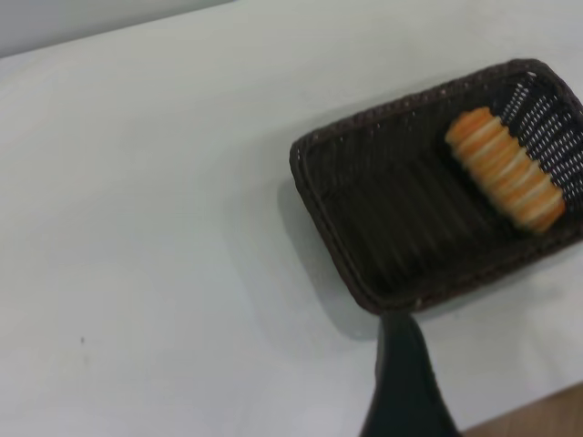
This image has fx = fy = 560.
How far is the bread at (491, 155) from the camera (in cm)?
57.6
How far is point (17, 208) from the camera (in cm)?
59.4
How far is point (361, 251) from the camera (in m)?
0.582
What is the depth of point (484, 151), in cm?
57.9
